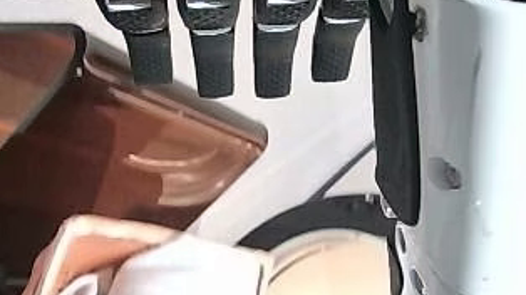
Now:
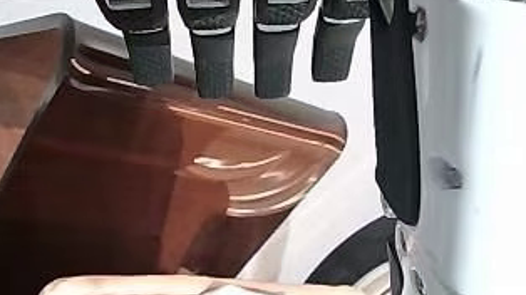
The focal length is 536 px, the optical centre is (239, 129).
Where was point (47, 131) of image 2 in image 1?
[50, 113]
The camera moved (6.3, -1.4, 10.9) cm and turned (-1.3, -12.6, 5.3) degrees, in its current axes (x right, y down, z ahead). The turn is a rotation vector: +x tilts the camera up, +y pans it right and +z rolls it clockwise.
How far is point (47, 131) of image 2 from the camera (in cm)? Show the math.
Match in image 1: (50, 113)
Lens distortion: small
Corrected for the turn = (50, 113) rotated by (1.3, 12.6, -5.3) degrees = (173, 113)
Disparity in x = 173 - 47 = 126 px
Pixels from centre = 173 - 239 = -66 px
Depth = (focal length × move right - pixels from centre × move ahead) / disparity = (536 × 6.3 - (-66) × 10.9) / 126 = (3376.8 - (-719.4)) / 126 = 4096.2 / 126 = 32.5 cm
